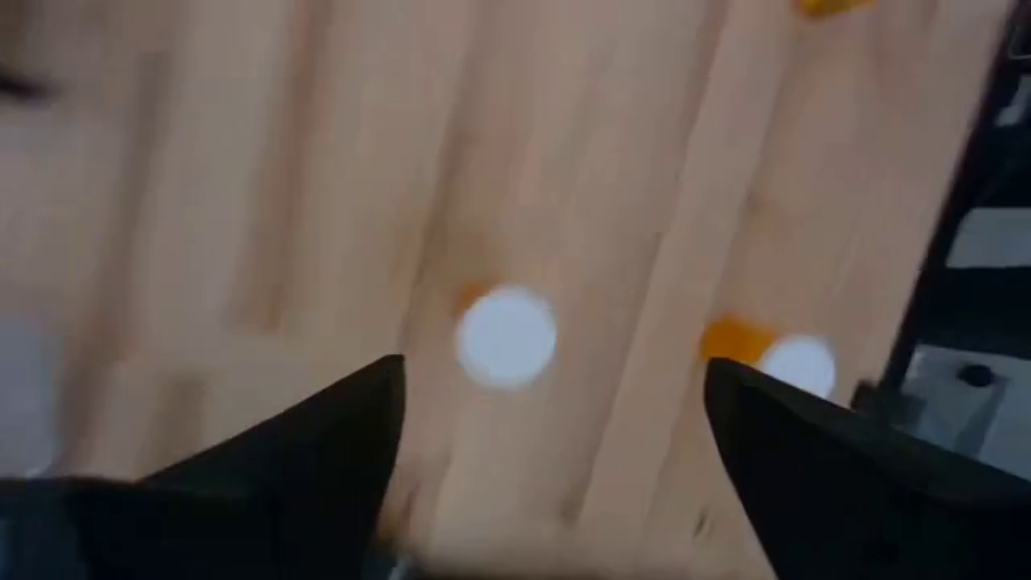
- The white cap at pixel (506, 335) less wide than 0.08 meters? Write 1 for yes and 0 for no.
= 1
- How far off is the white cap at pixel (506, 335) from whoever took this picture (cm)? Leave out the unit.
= 23.5
